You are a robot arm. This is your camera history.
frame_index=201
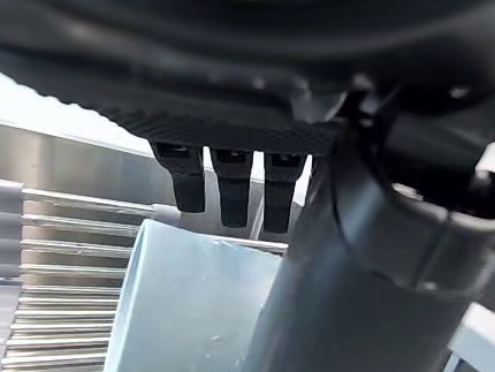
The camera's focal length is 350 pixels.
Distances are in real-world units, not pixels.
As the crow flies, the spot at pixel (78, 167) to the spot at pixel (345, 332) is 35.9 cm.
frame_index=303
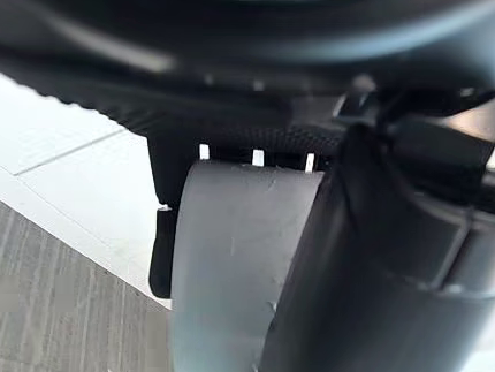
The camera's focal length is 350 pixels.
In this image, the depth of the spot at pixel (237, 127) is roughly 7.7 cm.
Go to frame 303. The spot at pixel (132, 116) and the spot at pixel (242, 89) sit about 2.7 cm from each other.
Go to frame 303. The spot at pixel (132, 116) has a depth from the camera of 7.1 cm.
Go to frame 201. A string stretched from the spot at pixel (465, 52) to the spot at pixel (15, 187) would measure 24.0 cm.
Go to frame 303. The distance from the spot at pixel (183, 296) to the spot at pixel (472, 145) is 6.9 cm.
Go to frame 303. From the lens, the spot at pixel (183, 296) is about 8.5 cm away.
